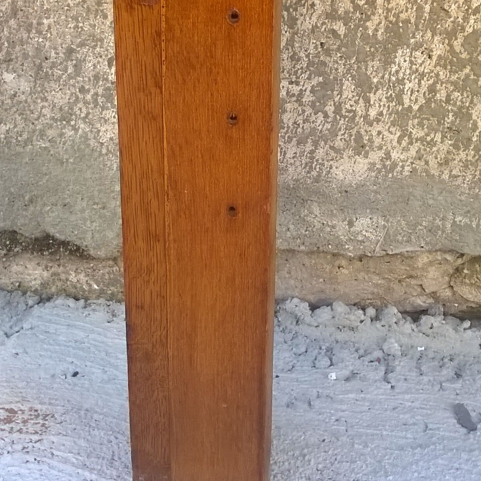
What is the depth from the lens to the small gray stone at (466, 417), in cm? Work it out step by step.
Opposite edges: (455, 403), (473, 431)
Real span across the line of sight ≈ 2.4 cm
Span in pixels = √((473 − 455)² + (431 − 403)²) = 33 px
Focal length ≈ 890 px
Distance from the camera = focal length × real span ÷ span in pixels = 890 × 2.4 ÷ 33 = 64.7 cm
